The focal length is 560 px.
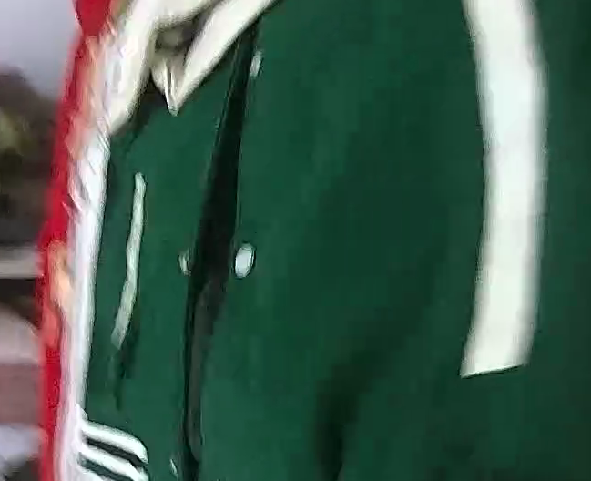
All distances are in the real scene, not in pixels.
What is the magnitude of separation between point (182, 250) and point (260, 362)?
0.388 feet

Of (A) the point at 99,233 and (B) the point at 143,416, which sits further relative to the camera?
(A) the point at 99,233

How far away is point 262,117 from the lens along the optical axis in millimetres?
288

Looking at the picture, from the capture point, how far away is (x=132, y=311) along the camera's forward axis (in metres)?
0.400

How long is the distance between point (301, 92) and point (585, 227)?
165 millimetres

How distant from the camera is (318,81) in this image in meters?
0.240

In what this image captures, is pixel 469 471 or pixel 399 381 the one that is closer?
pixel 469 471

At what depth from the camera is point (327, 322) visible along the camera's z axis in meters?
0.186

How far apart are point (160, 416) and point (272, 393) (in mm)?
137

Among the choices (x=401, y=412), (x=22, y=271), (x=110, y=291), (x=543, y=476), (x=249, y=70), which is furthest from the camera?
(x=22, y=271)

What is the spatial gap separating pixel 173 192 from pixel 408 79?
21.3 centimetres

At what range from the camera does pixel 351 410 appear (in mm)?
173

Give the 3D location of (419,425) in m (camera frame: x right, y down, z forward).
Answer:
(0.033, 0.050, 0.144)

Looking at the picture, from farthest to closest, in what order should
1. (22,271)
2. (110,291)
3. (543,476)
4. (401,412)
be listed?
(22,271) → (110,291) → (401,412) → (543,476)

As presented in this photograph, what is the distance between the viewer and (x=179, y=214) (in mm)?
335

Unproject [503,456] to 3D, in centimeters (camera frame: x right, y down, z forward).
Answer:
(4.7, 4.9, 11.4)

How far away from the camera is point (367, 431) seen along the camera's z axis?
16.3 centimetres

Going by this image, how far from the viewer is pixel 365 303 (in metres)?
0.177

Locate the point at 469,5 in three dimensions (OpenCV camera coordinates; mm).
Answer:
(51, -78, 163)

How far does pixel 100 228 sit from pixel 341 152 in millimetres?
380

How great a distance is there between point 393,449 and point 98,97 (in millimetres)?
724

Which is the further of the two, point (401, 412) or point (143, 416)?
point (143, 416)

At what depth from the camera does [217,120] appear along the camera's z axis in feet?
1.085
